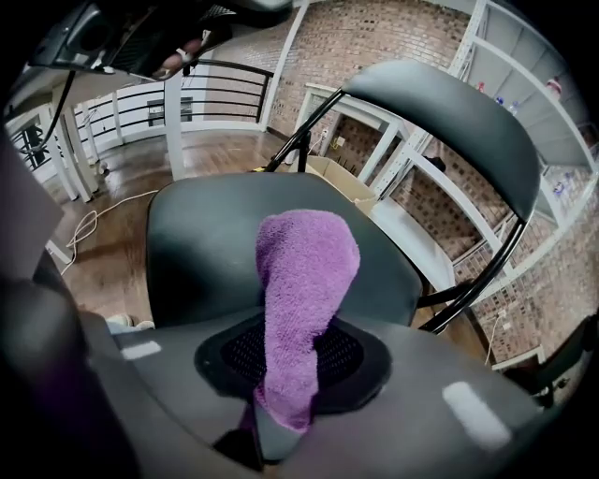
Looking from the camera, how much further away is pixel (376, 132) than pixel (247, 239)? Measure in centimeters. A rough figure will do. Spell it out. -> Ninety-one centimetres.
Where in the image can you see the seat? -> (201, 235)
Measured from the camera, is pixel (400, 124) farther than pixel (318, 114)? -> Yes.
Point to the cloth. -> (304, 282)
